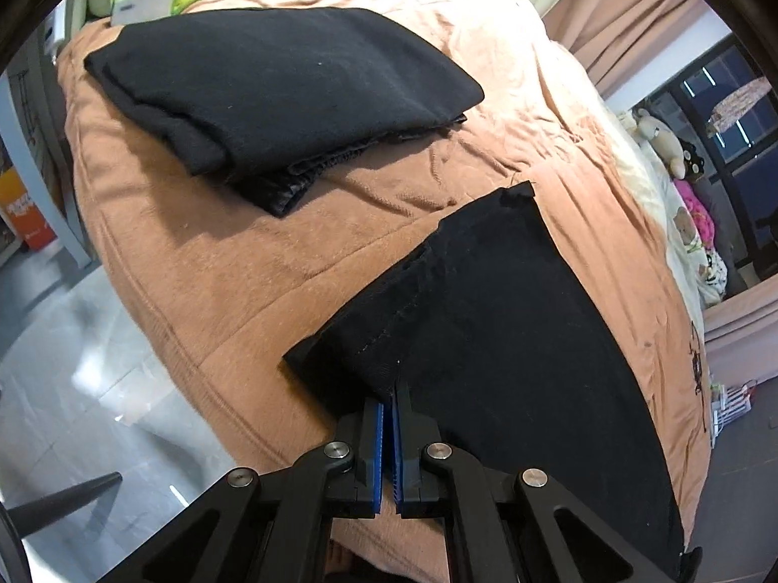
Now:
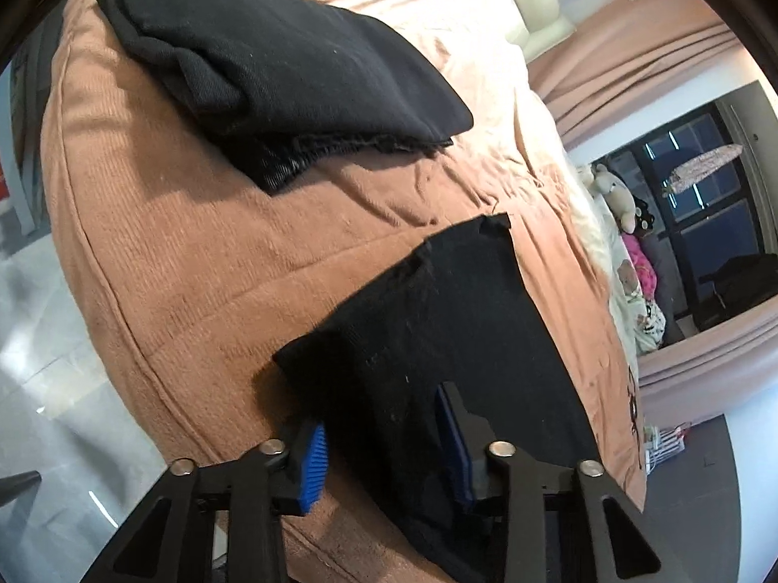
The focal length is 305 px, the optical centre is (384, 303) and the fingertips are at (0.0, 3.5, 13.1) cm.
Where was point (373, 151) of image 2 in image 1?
[379, 148]
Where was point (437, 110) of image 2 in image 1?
[441, 89]
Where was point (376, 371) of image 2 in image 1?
[389, 360]
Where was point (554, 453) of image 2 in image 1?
[601, 422]
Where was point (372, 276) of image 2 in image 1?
[385, 270]
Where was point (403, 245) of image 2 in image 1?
[418, 233]
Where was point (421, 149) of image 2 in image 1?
[433, 132]
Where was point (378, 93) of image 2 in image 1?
[368, 93]
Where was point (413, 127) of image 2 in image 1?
[409, 119]
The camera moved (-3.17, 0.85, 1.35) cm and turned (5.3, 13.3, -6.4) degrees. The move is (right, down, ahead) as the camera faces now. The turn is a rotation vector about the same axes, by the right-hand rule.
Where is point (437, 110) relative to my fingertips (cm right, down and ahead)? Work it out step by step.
Match in image 1: (441, 89)
Lens distortion: too large to triangulate
Depth by eye ≈ 23.7 cm
Right of the camera ≈ 4.8 cm
Down from the camera ≈ -17.8 cm
From the fingertips = (right, down, depth) - fingertips = (4.8, -17.8, 23.7) - (0.0, 3.5, 13.1) = (4.8, -21.3, 10.6) cm
Between the fingers? no
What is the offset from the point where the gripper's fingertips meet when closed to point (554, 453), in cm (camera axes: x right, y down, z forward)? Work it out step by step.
Match in image 1: (601, 422)
Lens distortion: too large to triangulate
Depth by eye ≈ 21.4 cm
Right of the camera ≈ 14.9 cm
Down from the camera ≈ 13.1 cm
From the fingertips = (right, down, depth) - fingertips = (14.9, 13.1, 21.4) - (0.0, 3.5, 13.1) = (14.9, 9.6, 8.3) cm
Between the fingers? no
